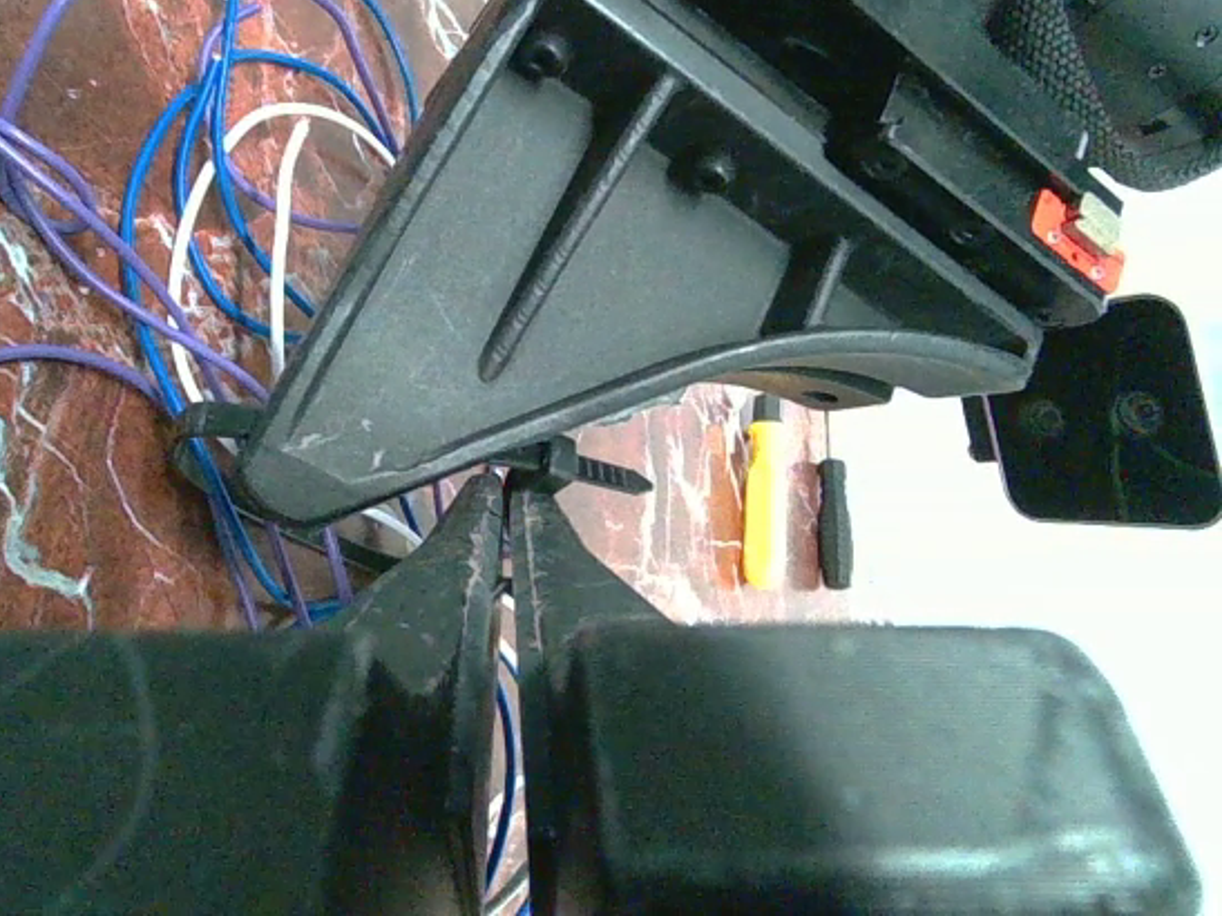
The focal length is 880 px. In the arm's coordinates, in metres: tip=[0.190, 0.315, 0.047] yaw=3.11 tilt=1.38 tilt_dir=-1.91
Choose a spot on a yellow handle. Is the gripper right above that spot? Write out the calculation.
Yellow handle: pixel (767, 512)
Going straight down, the gripper lands at: (315, 514)
Error right in the image ≈ 0.245 m
Error up in the image ≈ 0.039 m
Image right, in the arm's axes = (cos(yaw), sin(yaw)) = (cos(3.11), sin(3.11)) = (-1.000, 0.032)
Image up, in the arm's axes = (-sin(yaw), cos(yaw)) = (-0.032, -1.000)
Move = error right × image right + error up × image up = 0.245 × (-1.000, 0.032) + 0.039 × (-0.032, -1.000) = (-0.246, -0.031) m
Target = tip + move = (0.190, 0.315) + (-0.246, -0.031) = (-0.056, 0.284) m
Length of the move = √((-0.246)² + (-0.031)²) = 0.248 m
Lined up (within 0.02 m)? 0.248 ≥ 0.02, so no
